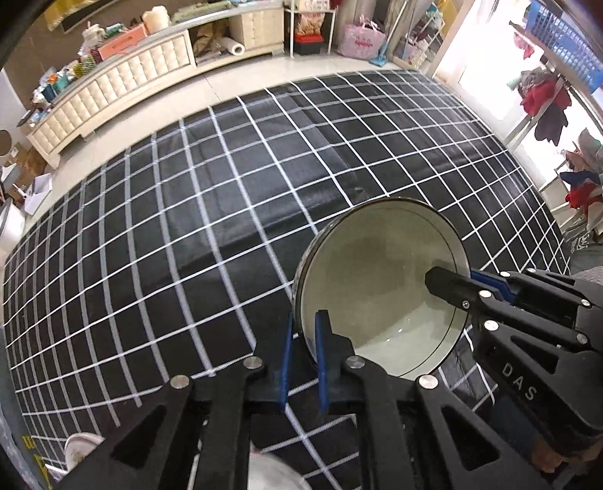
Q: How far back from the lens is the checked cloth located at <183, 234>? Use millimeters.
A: Close to 238 mm.
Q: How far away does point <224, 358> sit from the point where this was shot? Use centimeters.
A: It's roughly 19.3 cm from the lens.
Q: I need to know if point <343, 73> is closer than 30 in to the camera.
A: Yes.
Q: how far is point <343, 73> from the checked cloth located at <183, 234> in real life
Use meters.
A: That's roughly 0.422 m.
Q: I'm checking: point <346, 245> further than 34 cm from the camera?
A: No.
